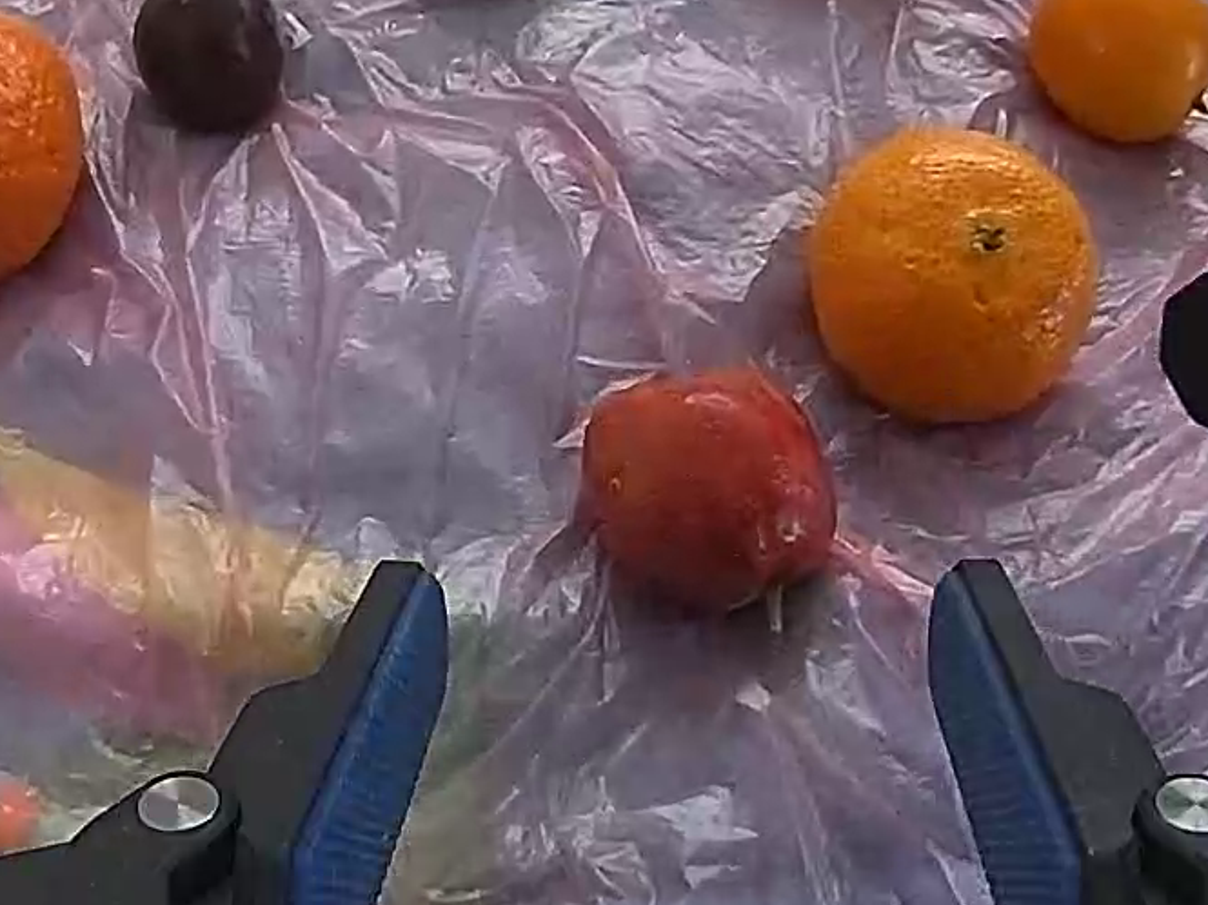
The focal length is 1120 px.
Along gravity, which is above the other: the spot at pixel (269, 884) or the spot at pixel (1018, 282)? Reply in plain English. It's the spot at pixel (269, 884).
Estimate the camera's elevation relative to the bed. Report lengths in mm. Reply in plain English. The camera is at 135 mm.
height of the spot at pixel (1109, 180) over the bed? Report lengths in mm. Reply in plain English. It's 0 mm up.
